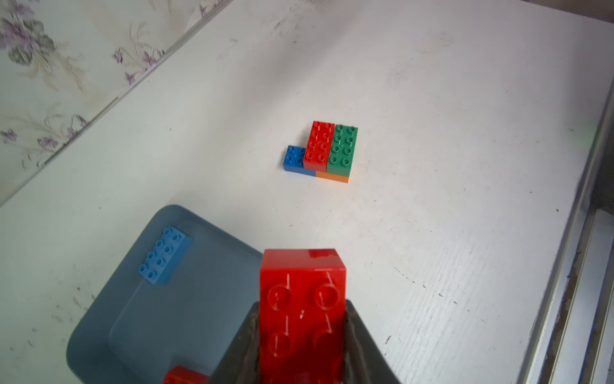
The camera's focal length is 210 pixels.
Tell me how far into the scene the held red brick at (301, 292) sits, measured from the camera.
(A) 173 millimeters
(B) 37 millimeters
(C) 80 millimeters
C
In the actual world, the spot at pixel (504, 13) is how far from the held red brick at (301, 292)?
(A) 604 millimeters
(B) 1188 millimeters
A
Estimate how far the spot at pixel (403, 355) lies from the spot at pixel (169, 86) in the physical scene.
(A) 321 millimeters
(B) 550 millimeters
B
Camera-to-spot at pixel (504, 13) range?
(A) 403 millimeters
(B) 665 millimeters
A
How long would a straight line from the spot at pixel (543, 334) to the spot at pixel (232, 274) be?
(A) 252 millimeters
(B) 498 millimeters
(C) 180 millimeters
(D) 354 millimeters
D
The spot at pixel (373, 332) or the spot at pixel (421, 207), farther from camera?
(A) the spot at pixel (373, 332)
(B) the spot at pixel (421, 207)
B
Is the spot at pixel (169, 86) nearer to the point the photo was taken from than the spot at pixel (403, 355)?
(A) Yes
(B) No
B
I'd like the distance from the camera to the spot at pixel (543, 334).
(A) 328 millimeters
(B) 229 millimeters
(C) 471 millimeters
B
